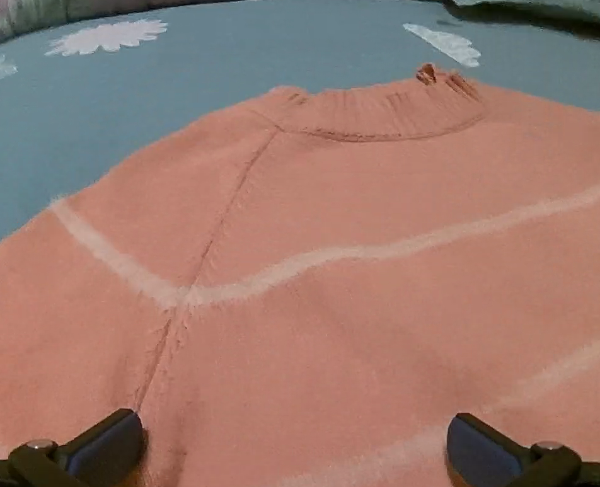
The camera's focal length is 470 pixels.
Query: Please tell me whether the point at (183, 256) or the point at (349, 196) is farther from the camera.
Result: I'd go with the point at (349, 196).
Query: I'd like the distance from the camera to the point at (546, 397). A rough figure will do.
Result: It's 0.15 m away.
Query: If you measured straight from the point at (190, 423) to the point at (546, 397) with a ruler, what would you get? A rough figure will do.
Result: It's about 0.13 m.
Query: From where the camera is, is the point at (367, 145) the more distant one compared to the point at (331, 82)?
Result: No
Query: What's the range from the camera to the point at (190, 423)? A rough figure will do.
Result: Roughly 0.15 m.
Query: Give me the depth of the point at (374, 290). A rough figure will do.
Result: Estimated at 0.19 m.
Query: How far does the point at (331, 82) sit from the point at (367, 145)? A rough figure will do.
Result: About 0.12 m, straight-line.
